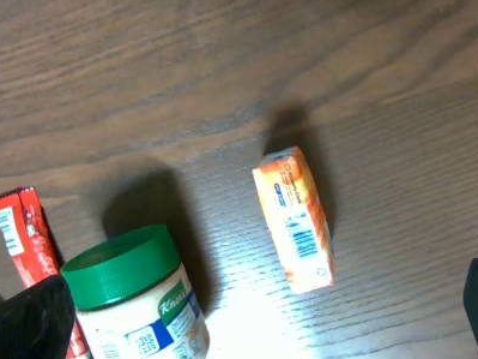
Q1. In the image, which direction should the red pack be nudged to increase its distance from the jar, left or right?
A1. Left

Q2. If I tell a helper to swap the red pack with the jar, in which direction would they carry the jar across the image, left or right?
A2. Left

